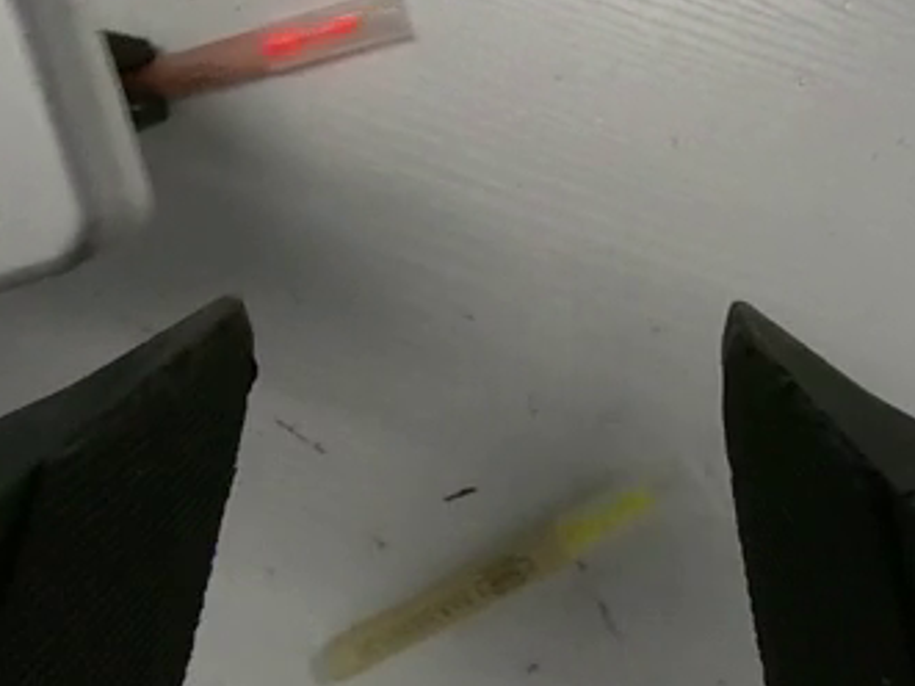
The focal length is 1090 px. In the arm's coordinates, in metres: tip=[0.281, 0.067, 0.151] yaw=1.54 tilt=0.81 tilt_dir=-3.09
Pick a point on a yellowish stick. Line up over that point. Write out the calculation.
Yellowish stick: pixel (537, 554)
Where the gripper would land: (551, 224)
Offset right in the image ≈ -0.002 m
Offset up in the image ≈ -0.091 m
Image right, in the arm's axes = (cos(yaw), sin(yaw)) = (cos(1.54), sin(1.54)) = (0.031, 1.000)
Image up, in the arm's axes = (-sin(yaw), cos(yaw)) = (-1.000, 0.031)
Move = offset right * image right + offset up * image up = -0.002 * (0.031, 1.000) + (-0.091) * (-1.000, 0.031) = (0.091, -0.005) m
Goal = tip + move = (0.281, 0.067) + (0.091, -0.005) = (0.372, 0.062) m
Length of the move = sqrt(0.091^2 + (-0.005)^2) = 0.091 m
Already lined up (within 0.02 m)? 0.091 >= 0.02, so no
